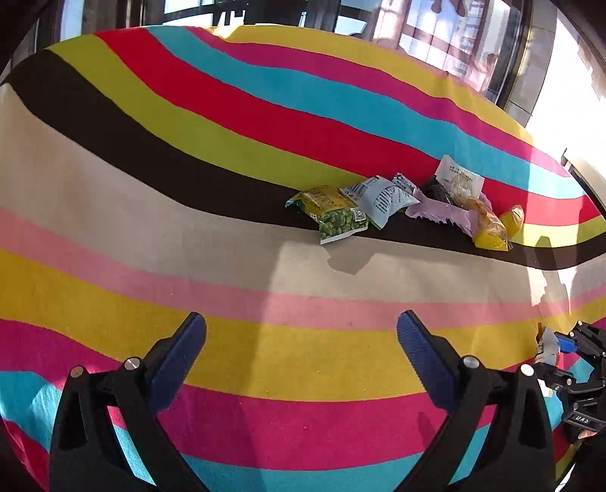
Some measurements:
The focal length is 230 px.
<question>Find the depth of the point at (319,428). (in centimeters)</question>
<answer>approximately 9.6 centimeters</answer>
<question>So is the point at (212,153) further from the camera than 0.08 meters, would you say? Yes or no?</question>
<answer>yes</answer>
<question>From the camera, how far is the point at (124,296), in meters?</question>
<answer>approximately 0.121 meters</answer>
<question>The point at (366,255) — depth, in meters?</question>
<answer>approximately 0.179 meters</answer>
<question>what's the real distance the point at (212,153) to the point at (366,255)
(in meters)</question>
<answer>approximately 0.158 meters</answer>
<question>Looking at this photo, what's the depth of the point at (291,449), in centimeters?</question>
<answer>approximately 8.7 centimeters</answer>
